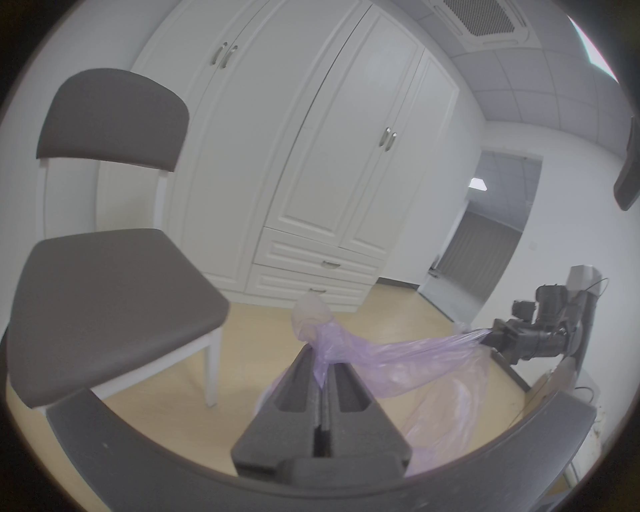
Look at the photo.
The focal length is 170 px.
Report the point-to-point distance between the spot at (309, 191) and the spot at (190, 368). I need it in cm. 83.3
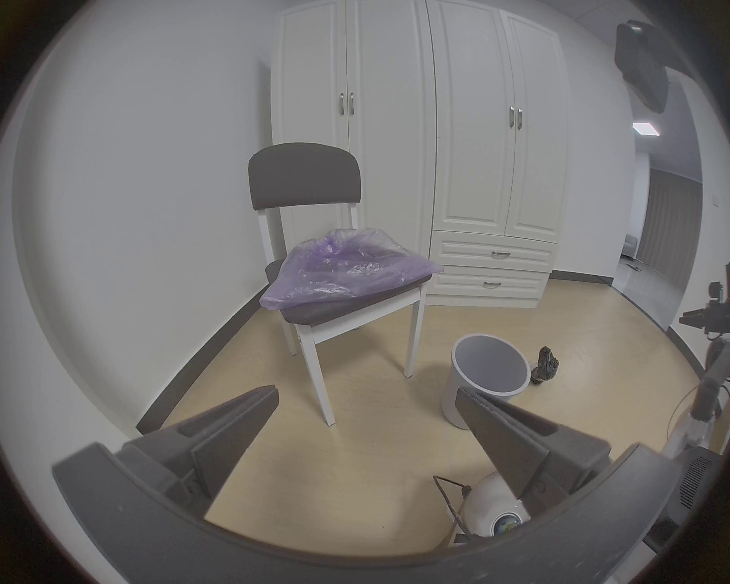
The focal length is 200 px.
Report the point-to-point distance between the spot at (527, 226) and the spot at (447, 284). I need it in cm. 55.2
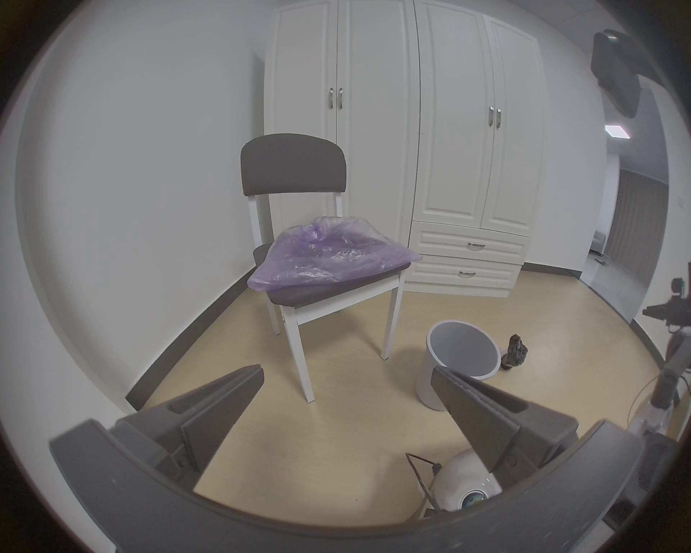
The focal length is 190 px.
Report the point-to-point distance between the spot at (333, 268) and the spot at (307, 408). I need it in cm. 48.5
